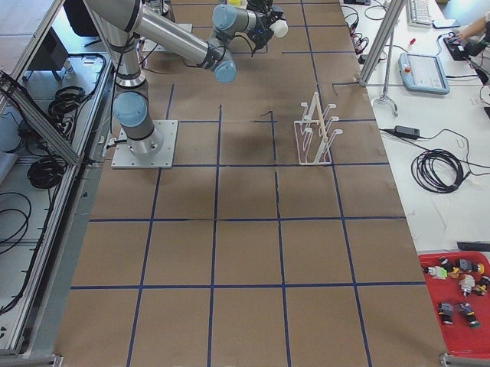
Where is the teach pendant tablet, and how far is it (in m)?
(422, 72), 1.520 m
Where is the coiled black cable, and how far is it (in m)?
(440, 171), 1.238 m
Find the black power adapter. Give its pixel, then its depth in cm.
(408, 132), 133.5 cm
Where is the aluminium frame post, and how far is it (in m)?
(393, 15), 1.099 m
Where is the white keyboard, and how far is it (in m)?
(419, 15), 1.761 m
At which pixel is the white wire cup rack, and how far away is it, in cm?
(312, 150), 120.2 cm
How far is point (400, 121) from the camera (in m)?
1.39
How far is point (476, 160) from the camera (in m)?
1.27
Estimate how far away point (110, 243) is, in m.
1.02
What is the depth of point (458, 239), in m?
1.08
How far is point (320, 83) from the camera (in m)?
1.41
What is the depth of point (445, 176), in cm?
122.7
